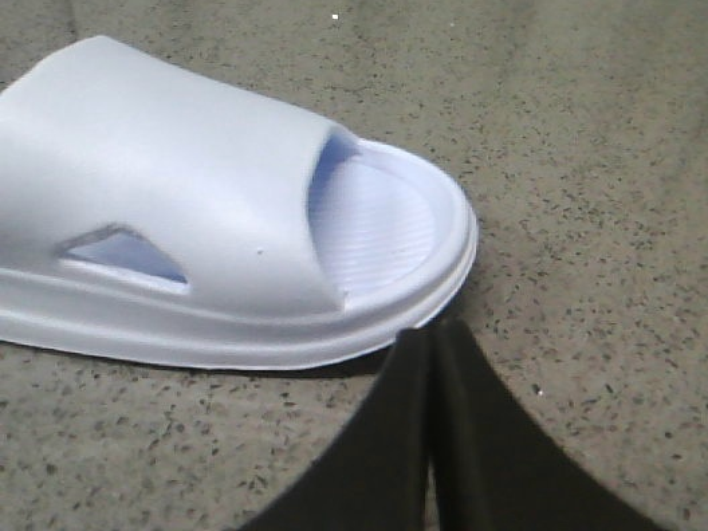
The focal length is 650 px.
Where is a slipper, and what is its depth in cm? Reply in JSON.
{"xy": [195, 221], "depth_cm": 16.0}
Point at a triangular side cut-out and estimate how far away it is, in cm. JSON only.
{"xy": [121, 250], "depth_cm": 17.3}
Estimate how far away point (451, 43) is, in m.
0.389
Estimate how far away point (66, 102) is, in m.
0.167
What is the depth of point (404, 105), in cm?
31.5
